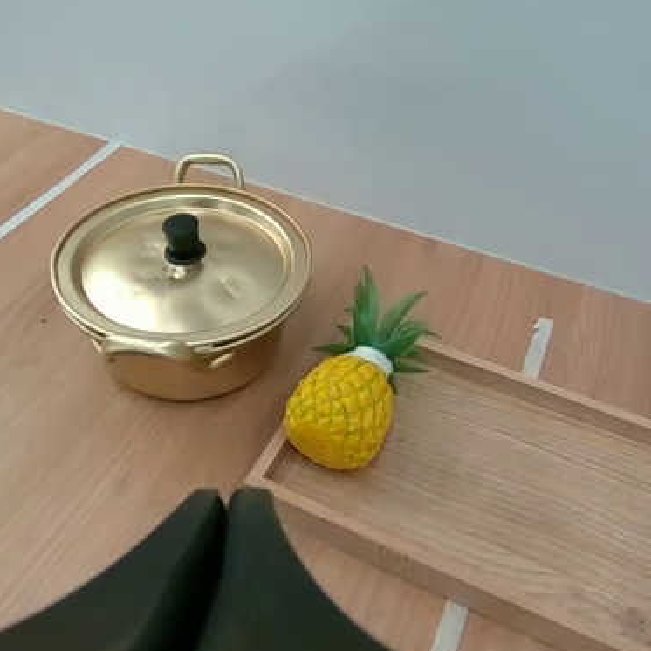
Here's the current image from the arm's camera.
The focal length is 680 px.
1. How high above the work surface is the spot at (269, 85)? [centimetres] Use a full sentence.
Measured up from the work surface, the spot at (269, 85) is at 10.2 cm.
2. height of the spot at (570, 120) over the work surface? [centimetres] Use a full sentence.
Relative to the work surface, the height of the spot at (570, 120) is 13.2 cm.
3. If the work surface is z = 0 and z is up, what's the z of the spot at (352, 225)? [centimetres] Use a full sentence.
Measured up from the work surface, the spot at (352, 225) is at 0.0 cm.
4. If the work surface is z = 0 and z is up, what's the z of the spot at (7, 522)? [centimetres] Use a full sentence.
Relative to the work surface, the height of the spot at (7, 522) is 0.0 cm.
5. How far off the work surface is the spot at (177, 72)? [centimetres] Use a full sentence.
The spot at (177, 72) is 9.3 cm above the work surface.
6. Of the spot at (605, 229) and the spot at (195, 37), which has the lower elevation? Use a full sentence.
The one that's lower is the spot at (605, 229).
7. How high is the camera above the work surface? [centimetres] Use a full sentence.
The camera is 35.6 cm above the work surface.
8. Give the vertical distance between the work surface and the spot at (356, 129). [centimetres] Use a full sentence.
The spot at (356, 129) is 8.2 cm above the work surface.
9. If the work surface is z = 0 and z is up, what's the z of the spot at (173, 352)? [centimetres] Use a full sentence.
Relative to the work surface, the height of the spot at (173, 352) is 8.6 cm.
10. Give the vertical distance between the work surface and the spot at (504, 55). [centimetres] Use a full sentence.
Measured up from the work surface, the spot at (504, 55) is at 16.8 cm.
